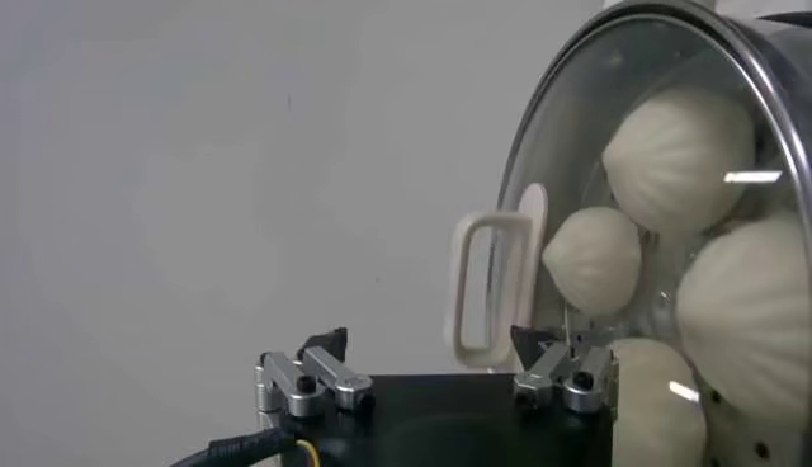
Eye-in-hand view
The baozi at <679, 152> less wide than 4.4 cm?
Nope
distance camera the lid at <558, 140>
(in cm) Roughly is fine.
30 cm
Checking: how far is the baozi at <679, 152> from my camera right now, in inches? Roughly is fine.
8 in
